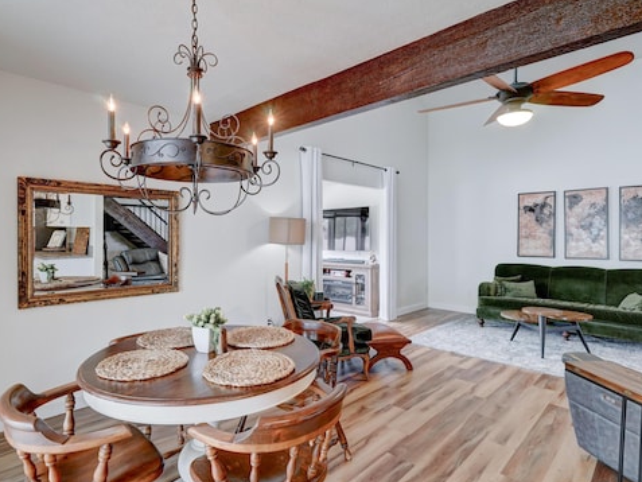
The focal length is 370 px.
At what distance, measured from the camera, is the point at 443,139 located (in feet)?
24.1

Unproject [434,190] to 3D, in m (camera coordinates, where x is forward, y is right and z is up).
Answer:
(7.50, 2.26, 1.02)

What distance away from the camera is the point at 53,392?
5.47 ft

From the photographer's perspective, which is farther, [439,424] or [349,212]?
[349,212]

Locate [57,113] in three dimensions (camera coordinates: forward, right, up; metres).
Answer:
(2.80, -2.08, 1.00)

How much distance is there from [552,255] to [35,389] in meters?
6.95

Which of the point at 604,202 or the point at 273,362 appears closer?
the point at 273,362

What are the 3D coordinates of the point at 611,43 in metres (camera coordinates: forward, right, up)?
(4.62, 3.53, 2.40)

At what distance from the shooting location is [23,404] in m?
1.47

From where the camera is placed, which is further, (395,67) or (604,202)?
(604,202)

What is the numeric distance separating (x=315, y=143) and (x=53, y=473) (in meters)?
4.44

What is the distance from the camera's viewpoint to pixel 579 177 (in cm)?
596

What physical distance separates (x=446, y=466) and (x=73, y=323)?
9.64 feet

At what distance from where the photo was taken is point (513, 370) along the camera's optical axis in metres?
4.06

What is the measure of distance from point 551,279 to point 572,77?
152 inches

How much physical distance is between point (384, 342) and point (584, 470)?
6.08ft

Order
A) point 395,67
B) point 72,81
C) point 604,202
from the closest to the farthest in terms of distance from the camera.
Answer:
point 395,67 → point 72,81 → point 604,202

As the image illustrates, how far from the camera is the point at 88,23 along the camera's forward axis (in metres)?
1.95

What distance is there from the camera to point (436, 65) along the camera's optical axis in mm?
2116

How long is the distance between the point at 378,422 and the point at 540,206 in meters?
5.07

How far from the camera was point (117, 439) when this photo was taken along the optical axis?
4.27ft

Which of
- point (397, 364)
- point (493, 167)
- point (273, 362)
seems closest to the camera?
point (273, 362)

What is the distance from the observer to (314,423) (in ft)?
4.49
